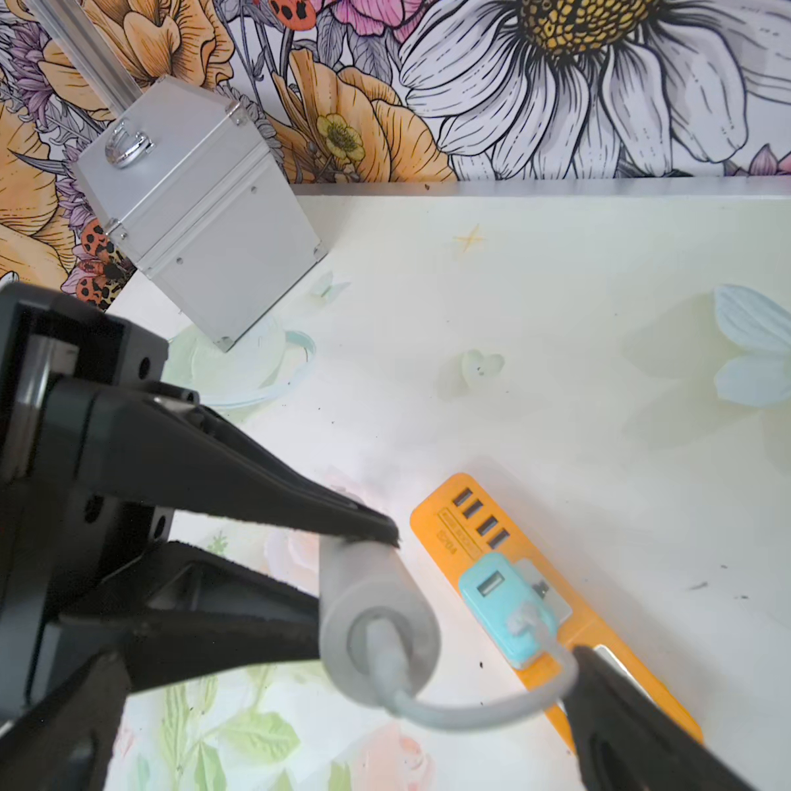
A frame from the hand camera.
**Distance, please: fingertips to the orange power strip. In m, please. Just the number.**
0.190

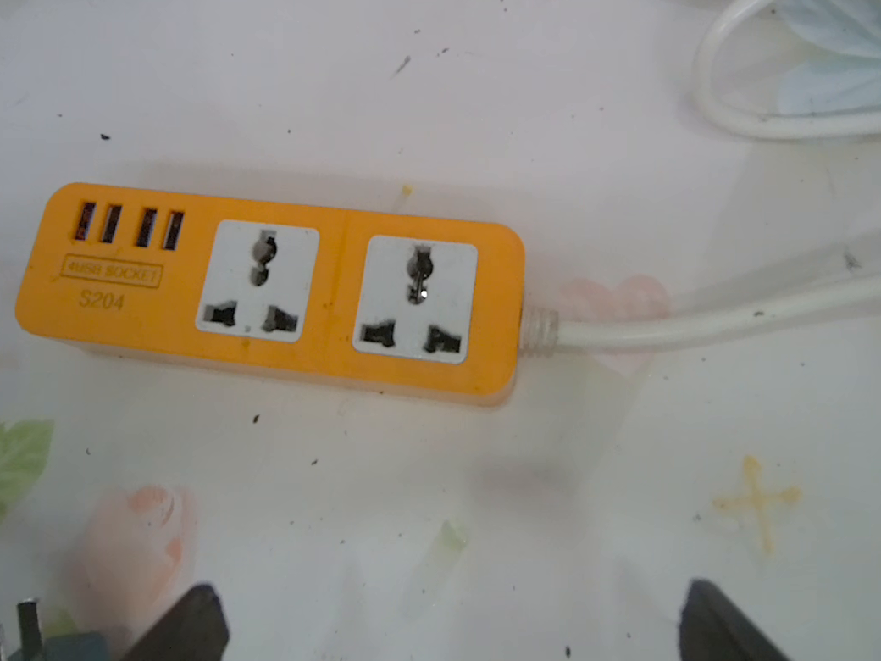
**Distance, please: fingertips to the orange power strip. In m, please. Just the number.**
0.100

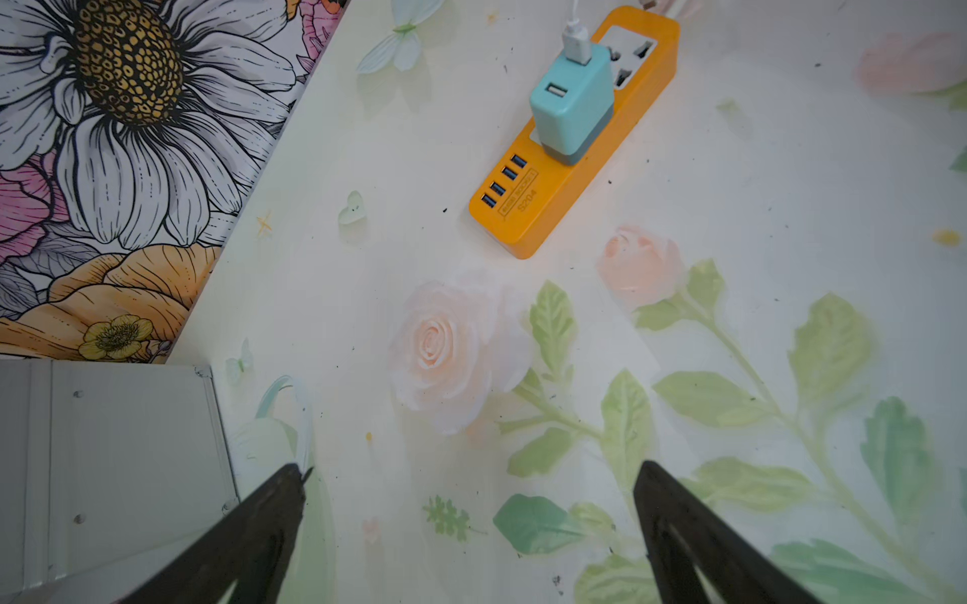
**Distance, please: fingertips to the teal adapter. In m, please. Just the number.**
0.169

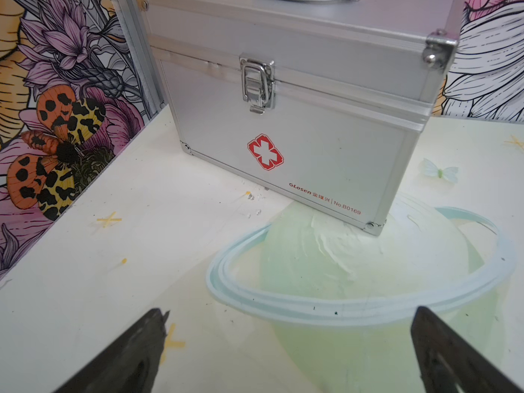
**Distance, please: fingertips to the silver metal case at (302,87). In m, please. Just the number.**
0.143

